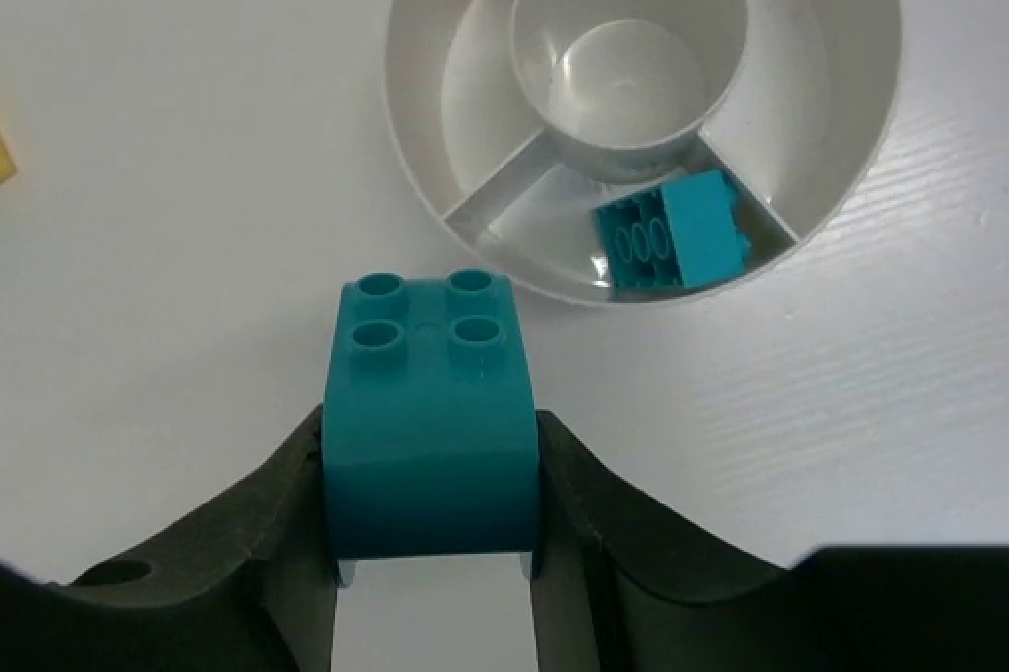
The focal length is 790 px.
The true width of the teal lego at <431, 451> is 3.1 cm.
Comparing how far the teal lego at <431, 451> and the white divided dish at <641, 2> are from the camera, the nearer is the teal lego.
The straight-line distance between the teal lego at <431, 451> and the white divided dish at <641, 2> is 20.8 cm.
